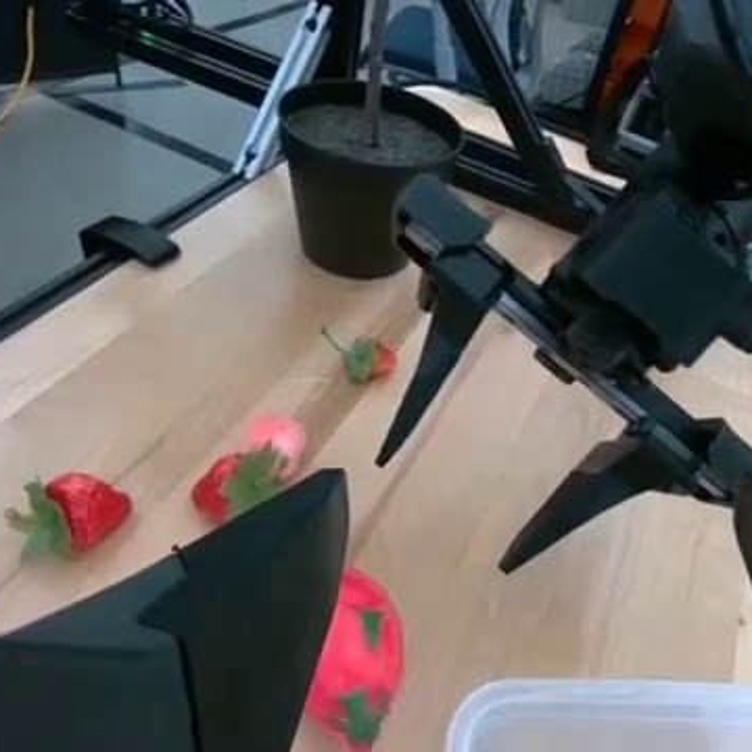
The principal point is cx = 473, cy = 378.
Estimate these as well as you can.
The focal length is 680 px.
Give me the position of the pink ball, taking the gripper's closed fingertip point as the reference, in mm along the camera axes (x right, y down, z forward).
(-107, 6, 218)
